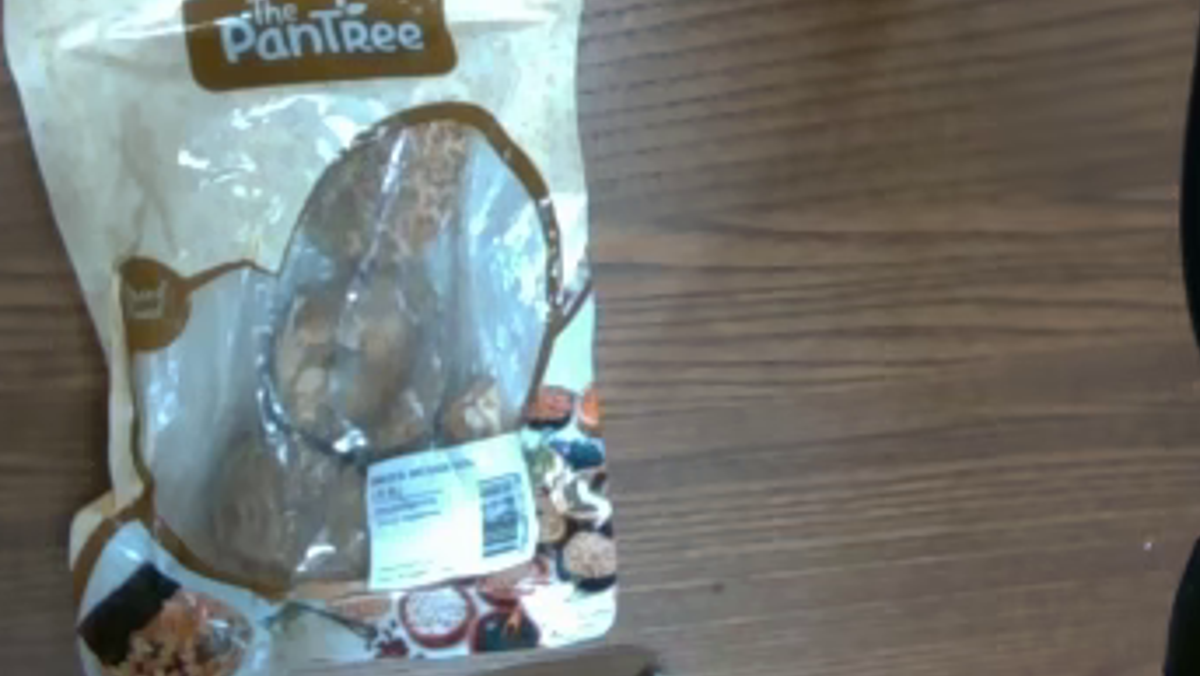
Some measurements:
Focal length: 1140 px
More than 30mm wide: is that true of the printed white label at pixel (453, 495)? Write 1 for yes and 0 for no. 1
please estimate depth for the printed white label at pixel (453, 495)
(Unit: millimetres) Approximately 315mm.
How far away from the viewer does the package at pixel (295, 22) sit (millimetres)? Approximately 296mm.
